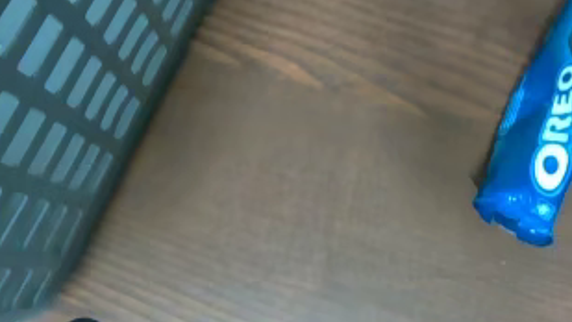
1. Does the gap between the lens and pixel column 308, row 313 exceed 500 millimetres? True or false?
false
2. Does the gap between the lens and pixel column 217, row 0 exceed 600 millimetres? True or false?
false
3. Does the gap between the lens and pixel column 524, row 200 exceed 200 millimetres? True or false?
true
